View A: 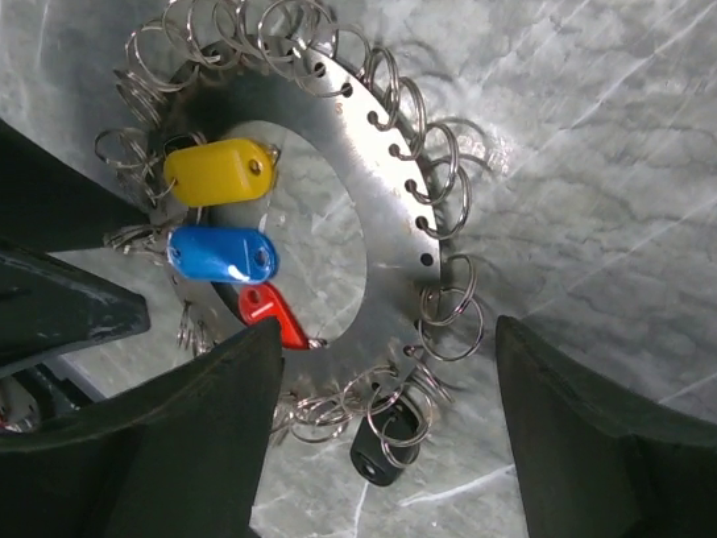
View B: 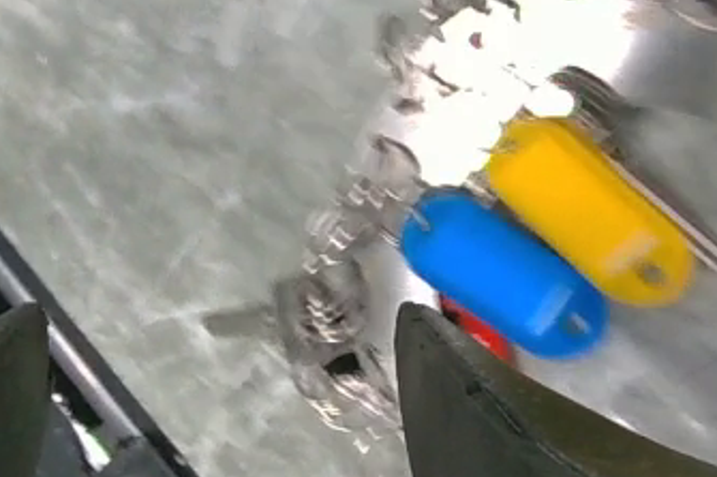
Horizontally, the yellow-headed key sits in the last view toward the right.
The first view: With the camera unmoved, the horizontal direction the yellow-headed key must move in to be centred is right.
